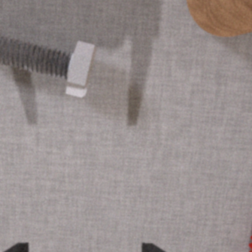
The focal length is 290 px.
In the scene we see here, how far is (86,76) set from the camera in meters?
0.146

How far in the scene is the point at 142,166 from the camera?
0.185 metres

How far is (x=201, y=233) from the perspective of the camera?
0.653 feet

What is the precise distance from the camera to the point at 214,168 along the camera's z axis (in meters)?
0.192

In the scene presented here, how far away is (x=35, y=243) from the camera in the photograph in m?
0.186

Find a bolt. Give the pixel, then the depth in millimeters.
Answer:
(36, 58), 148 millimeters

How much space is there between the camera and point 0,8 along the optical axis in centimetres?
15.8

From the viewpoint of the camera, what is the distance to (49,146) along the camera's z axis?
0.576 ft

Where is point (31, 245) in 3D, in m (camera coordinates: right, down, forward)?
(-0.062, 0.079, 0.186)

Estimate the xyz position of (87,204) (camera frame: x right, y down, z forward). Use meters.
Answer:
(-0.025, 0.051, 0.186)

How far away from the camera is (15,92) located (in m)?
0.167
